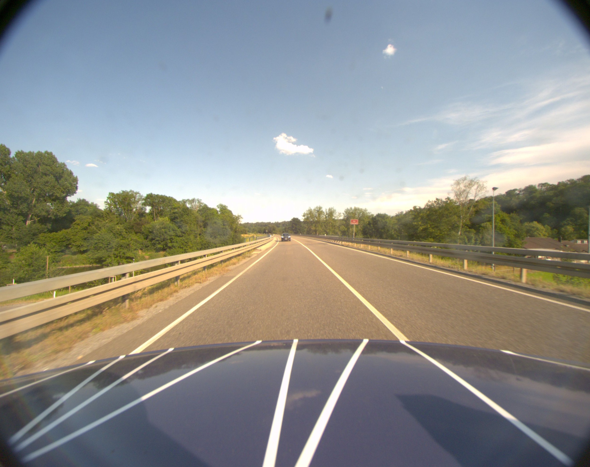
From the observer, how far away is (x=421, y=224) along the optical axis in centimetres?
3715

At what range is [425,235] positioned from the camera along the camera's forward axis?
37868mm

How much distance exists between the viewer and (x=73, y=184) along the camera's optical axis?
232ft

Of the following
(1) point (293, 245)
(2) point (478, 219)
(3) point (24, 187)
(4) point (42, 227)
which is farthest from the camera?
(4) point (42, 227)

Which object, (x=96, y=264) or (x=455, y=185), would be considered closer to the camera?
(x=455, y=185)

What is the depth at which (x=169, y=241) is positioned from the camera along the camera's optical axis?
77.6 meters

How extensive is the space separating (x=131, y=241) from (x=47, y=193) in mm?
28544

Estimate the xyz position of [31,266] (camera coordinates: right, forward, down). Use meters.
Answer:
(-33.98, 26.62, 3.96)

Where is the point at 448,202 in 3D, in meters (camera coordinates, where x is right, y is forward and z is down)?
(26.85, 36.40, -5.90)

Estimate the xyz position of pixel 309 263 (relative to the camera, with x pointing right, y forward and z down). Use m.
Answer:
(0.69, 10.82, 1.43)

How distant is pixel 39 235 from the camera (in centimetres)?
6073

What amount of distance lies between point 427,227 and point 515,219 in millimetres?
24770

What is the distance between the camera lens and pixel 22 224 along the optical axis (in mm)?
63480

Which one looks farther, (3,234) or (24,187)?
(24,187)

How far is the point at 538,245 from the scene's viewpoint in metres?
57.5

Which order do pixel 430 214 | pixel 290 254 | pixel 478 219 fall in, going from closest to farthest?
pixel 290 254, pixel 430 214, pixel 478 219

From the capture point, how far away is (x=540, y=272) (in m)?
5.25

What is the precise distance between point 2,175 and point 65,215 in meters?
16.4

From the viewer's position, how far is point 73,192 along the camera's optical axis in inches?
2855

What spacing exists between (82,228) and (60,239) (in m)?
7.16

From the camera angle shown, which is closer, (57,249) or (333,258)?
(333,258)

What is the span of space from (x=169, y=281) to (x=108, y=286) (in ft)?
4.72

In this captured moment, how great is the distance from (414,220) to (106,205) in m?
101
